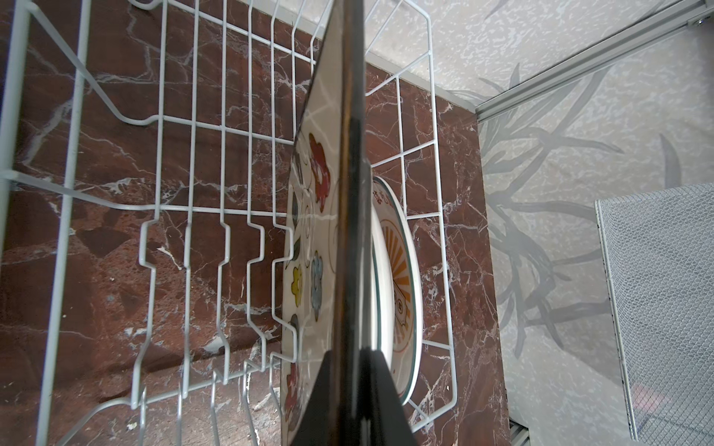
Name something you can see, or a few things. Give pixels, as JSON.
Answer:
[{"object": "black-backed square plate", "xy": [312, 231]}]

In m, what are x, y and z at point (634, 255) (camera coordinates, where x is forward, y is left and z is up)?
(0.429, -0.478, -0.054)

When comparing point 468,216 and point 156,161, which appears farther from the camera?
point 468,216

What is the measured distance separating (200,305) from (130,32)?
255 mm

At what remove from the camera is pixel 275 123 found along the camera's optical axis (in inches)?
12.29

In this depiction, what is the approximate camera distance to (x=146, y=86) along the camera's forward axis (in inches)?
9.52

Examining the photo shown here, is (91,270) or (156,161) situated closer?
(91,270)

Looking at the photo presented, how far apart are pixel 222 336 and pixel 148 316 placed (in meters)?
0.07

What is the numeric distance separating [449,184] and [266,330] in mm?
417

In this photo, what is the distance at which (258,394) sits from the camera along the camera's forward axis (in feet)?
0.88

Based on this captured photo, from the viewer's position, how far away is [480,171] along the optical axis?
1.935 feet

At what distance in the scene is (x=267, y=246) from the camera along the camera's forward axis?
0.953 ft

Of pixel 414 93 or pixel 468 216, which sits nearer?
pixel 414 93

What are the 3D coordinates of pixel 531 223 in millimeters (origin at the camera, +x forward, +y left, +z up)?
(581, -408, -4)

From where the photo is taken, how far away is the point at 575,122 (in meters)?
0.52

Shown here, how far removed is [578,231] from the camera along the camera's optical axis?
517mm

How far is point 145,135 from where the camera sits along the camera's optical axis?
0.24 metres

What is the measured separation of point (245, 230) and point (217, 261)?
0.04 meters
